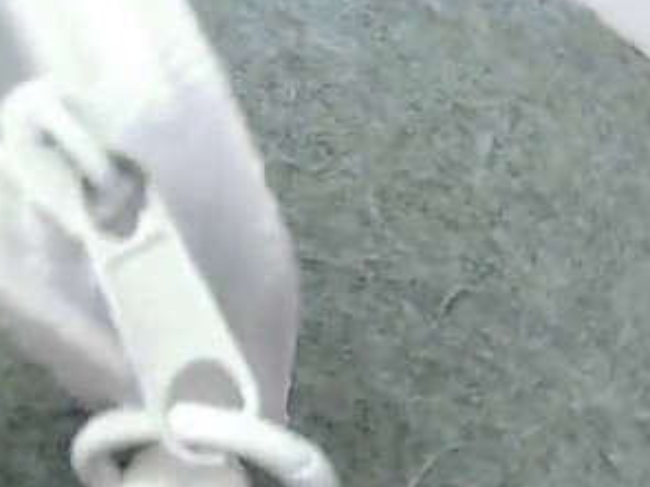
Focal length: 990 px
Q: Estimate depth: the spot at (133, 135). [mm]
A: 107 millimetres
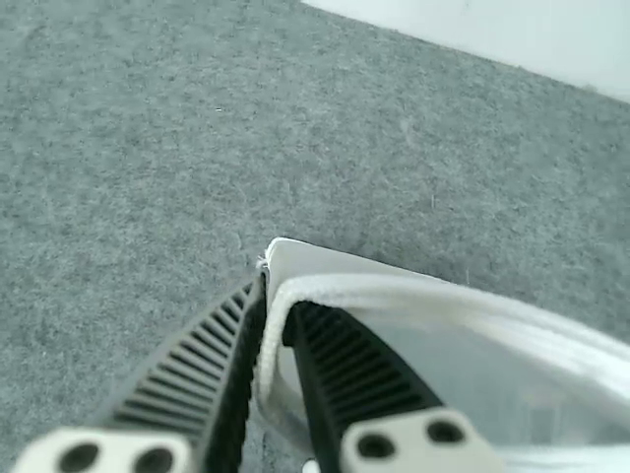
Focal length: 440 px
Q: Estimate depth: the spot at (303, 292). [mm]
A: 123 millimetres
